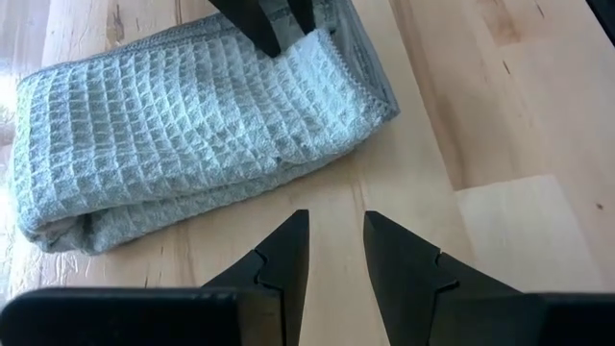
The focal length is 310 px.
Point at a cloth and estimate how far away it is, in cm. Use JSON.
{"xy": [171, 125], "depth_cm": 13.6}
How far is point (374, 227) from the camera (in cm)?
9.1
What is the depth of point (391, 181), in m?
0.153
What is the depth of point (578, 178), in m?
0.144
